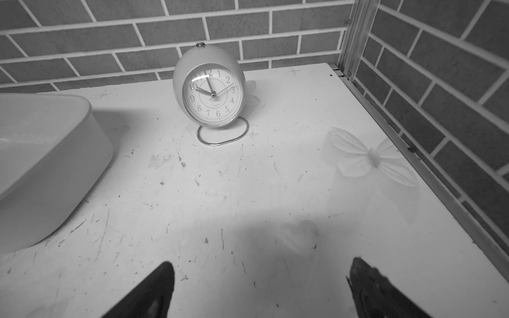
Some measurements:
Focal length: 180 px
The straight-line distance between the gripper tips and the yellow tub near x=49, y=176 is 20 cm.
